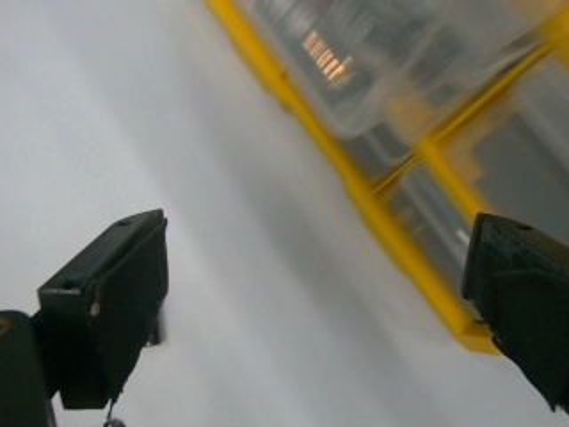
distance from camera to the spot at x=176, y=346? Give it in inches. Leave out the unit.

11.3

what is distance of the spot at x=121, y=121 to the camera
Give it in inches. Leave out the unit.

12.6

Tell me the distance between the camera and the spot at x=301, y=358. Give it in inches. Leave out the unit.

11.6

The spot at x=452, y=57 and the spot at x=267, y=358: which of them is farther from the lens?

spot at x=267, y=358

